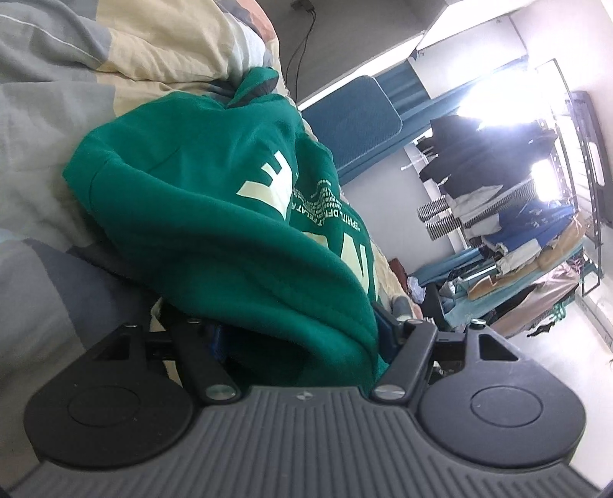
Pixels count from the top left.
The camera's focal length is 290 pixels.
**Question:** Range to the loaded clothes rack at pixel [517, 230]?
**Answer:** 150.8 centimeters

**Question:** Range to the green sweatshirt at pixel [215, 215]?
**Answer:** 10.5 centimeters

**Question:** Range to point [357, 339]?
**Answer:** 10.9 centimeters

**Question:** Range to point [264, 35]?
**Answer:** 66.7 centimeters

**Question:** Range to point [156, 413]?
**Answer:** 4.9 centimeters

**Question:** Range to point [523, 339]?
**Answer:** 213.7 centimeters

